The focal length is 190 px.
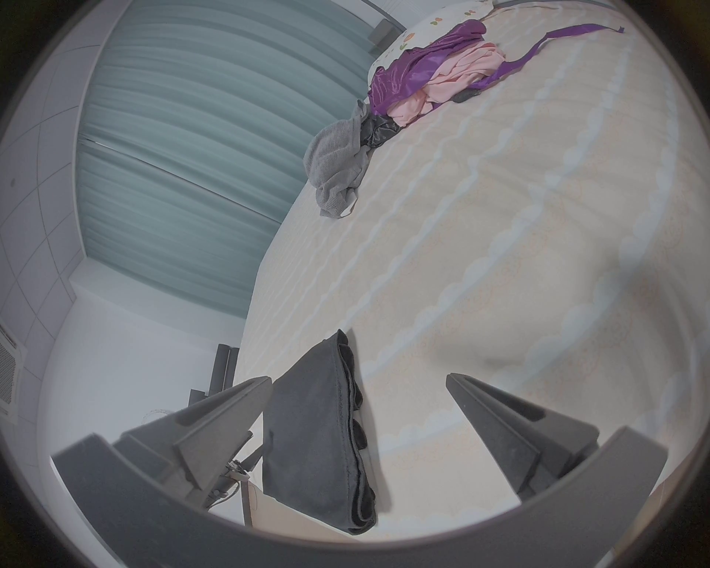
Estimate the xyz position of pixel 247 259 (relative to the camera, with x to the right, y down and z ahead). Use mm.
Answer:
(-1122, -261, 1841)

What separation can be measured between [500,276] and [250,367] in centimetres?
77.9

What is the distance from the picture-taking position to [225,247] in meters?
1.685

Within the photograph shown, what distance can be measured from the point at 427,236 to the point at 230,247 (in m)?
2.033

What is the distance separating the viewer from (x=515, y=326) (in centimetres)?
9.9

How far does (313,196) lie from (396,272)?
2.207 feet

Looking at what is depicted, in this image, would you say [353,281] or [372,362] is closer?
[372,362]

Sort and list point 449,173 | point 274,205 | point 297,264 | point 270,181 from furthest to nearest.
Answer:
point 274,205 → point 270,181 → point 297,264 → point 449,173

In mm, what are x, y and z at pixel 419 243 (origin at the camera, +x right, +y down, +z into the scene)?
(69, -43, 193)

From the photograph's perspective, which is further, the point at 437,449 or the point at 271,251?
the point at 271,251

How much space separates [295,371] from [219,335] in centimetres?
258.4

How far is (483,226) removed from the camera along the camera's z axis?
13.8 cm

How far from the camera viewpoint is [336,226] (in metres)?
0.393

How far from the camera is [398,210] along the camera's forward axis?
0.791ft

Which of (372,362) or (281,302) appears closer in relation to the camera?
(372,362)

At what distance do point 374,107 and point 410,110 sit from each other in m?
0.095

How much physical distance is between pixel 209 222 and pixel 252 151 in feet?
2.552

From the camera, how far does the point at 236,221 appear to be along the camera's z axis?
5.007 feet

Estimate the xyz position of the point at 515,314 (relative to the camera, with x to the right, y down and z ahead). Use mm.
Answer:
(104, 20, 101)

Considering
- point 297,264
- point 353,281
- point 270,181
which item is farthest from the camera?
point 270,181

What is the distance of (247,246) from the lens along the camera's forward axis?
1.739 metres

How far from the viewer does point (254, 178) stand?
4.303 feet

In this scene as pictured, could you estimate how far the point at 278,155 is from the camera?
4.027 ft
